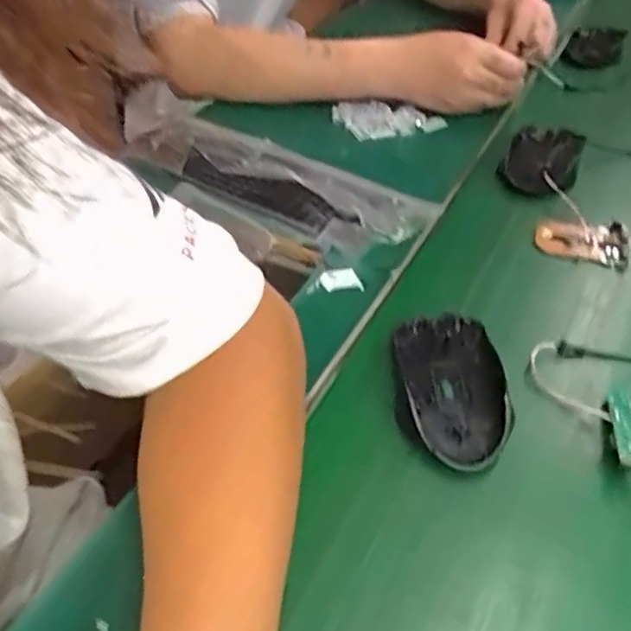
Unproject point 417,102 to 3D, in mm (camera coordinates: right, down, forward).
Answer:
(101, -211, 615)

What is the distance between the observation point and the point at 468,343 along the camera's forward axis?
39.6 cm

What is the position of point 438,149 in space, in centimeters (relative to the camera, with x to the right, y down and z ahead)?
(12.3, -16.6, 61.9)

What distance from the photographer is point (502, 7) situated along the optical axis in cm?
76.6

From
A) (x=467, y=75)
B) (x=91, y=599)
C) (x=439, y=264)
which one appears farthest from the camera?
(x=439, y=264)

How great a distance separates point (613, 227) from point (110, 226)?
0.371 meters

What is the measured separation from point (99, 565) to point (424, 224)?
39.5 cm

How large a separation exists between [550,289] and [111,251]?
1.673ft

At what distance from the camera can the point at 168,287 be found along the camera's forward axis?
29.3 centimetres

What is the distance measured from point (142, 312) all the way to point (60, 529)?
0.260 metres

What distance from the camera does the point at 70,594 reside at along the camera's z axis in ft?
1.697

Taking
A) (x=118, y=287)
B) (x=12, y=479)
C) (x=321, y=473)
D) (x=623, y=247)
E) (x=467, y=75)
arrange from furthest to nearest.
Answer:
(x=467, y=75), (x=623, y=247), (x=321, y=473), (x=12, y=479), (x=118, y=287)

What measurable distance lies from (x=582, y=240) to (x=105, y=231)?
357 mm

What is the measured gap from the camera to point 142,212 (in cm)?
29.8

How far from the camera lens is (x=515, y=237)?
0.642 metres

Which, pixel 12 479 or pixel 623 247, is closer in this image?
pixel 12 479

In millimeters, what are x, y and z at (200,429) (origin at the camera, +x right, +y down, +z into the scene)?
(-57, 56, 305)

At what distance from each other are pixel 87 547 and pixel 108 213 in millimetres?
358

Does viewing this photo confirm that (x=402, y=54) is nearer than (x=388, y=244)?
No

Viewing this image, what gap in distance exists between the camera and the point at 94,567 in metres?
0.528

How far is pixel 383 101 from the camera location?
0.628 meters

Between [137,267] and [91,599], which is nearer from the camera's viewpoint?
[137,267]

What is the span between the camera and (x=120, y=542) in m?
0.537
